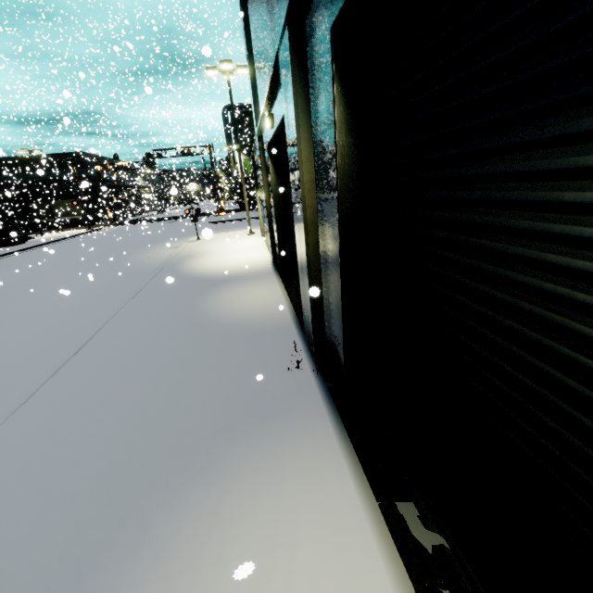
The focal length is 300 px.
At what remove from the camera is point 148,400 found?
4770 mm

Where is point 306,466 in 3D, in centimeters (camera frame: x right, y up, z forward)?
(11, -194, 339)

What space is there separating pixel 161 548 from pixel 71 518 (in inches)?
44.7

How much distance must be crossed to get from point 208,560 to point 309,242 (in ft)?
12.4

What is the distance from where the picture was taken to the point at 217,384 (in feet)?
16.4

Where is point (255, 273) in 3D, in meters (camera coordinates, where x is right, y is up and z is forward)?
(-1.58, 0.87, 11.36)

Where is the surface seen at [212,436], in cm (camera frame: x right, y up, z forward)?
(-111, -186, 393)

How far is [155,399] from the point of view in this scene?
4777mm

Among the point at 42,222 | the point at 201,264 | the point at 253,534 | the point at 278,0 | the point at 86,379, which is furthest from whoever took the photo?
the point at 42,222

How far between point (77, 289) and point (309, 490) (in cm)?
1365

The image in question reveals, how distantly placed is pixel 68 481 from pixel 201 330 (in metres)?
3.86

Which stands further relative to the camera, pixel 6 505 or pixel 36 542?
pixel 6 505

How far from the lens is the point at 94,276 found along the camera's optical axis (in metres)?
14.6

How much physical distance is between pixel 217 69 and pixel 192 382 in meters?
19.7

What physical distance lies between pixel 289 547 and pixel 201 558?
79 centimetres

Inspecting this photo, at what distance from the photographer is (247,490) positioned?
3186mm

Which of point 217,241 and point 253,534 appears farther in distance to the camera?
point 217,241

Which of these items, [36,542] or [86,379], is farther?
[86,379]

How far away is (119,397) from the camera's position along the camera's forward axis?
4941 mm

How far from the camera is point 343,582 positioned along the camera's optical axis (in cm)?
239

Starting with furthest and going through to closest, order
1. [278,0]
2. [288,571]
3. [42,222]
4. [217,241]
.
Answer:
[42,222] → [217,241] → [278,0] → [288,571]

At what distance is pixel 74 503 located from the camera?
3.24 meters

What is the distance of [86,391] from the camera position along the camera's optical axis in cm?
516
